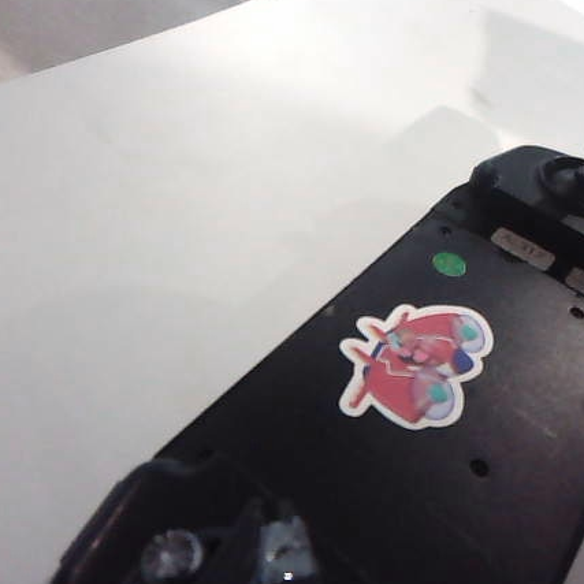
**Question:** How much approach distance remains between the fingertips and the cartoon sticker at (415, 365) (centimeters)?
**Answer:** ~6.2 cm

